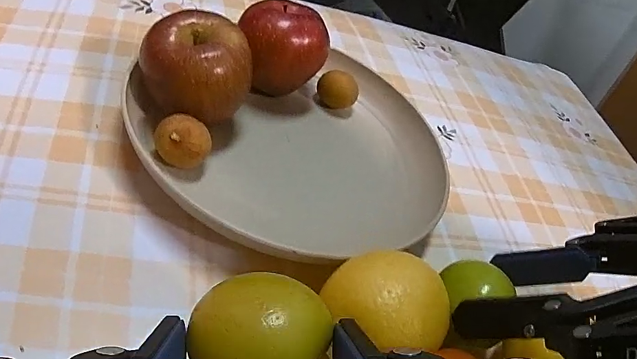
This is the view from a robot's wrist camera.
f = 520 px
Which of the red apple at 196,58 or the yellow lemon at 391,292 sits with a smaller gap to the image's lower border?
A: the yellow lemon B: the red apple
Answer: A
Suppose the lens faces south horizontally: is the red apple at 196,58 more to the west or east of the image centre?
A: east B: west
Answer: A
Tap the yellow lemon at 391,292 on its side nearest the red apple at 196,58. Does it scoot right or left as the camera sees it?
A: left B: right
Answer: B
